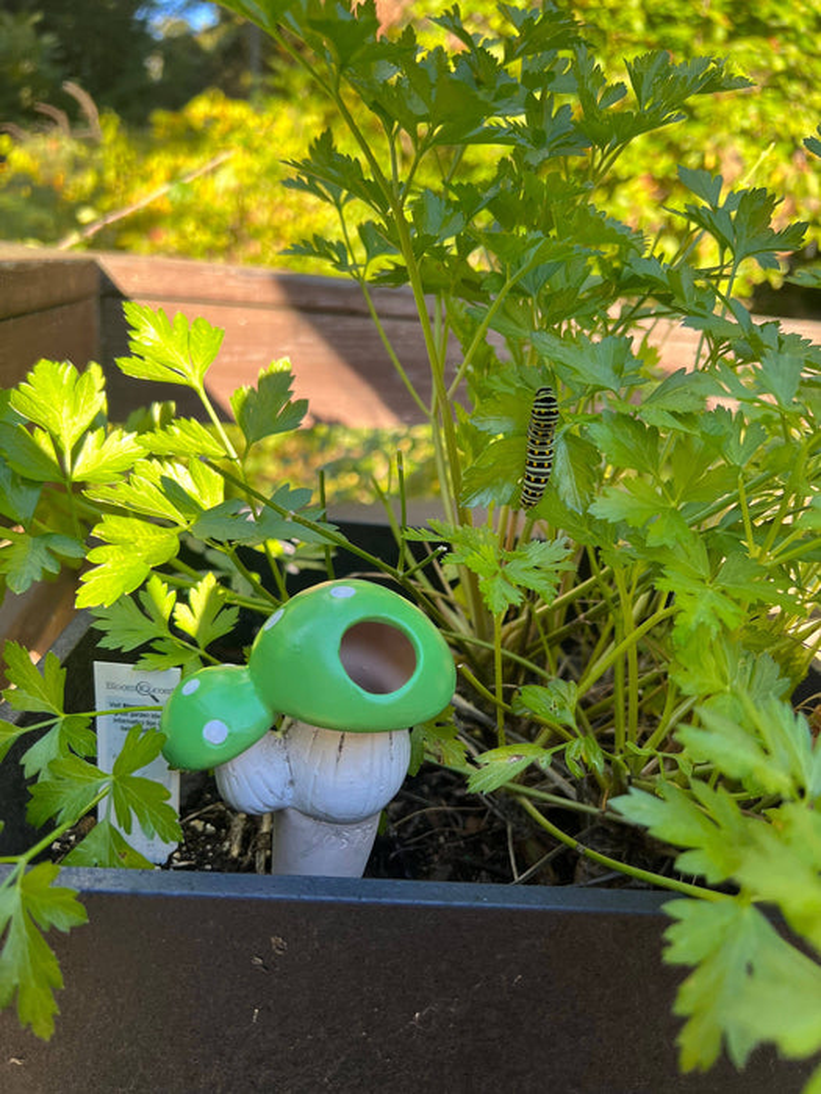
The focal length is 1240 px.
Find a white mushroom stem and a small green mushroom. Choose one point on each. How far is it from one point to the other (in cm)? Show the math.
White mushroom stem: pixel (318, 793), depth ≈ 50.9 cm
Small green mushroom: pixel (330, 711), depth ≈ 47.2 cm
Offset in the image plane ≈ 3.9 cm
Depth offset = 50.9 − 47.2 = 3.7 cm
Total distance = √(offset in the image plane² + depth offset²) = √(3.9² + 3.7²) = 5.4 cm
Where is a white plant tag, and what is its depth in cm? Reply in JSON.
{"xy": [118, 727], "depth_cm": 59.8}
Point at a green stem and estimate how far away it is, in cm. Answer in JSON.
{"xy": [615, 861], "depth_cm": 48.4}
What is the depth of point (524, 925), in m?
0.47
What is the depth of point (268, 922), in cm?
46.4
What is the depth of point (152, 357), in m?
0.56
